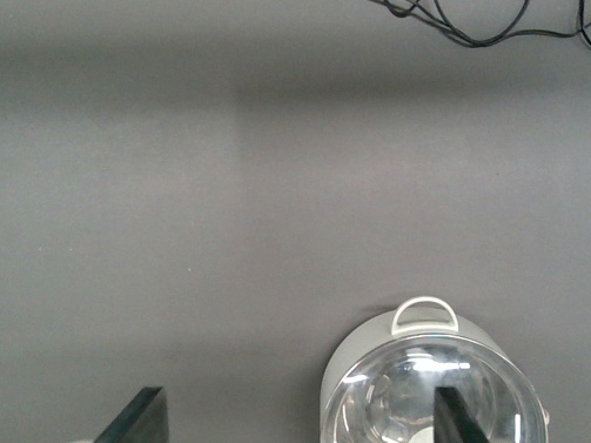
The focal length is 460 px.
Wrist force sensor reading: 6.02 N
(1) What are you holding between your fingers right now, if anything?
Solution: I'm not holding anything between my fingers.
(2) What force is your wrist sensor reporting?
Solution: 6.02 N
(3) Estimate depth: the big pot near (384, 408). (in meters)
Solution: about 0.58 meters
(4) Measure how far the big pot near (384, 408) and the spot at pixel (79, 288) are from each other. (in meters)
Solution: about 0.44 meters
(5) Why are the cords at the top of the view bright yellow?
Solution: The cords at the top aren't yellow; they are black.
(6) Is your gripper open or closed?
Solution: My gripper is open, with its fingers spread well apart.
